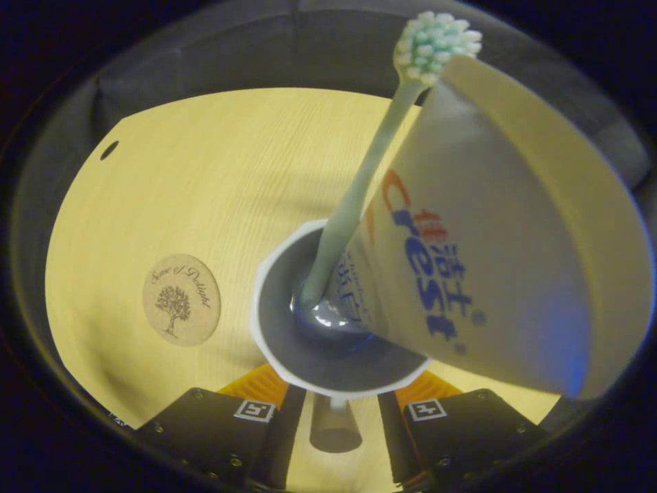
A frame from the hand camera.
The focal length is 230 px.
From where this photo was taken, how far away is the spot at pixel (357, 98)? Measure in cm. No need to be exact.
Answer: about 25 centimetres
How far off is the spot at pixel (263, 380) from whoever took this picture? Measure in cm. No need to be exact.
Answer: about 9 centimetres
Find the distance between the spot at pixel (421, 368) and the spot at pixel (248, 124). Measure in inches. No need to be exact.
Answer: about 12 inches
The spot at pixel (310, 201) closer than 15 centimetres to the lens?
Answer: no
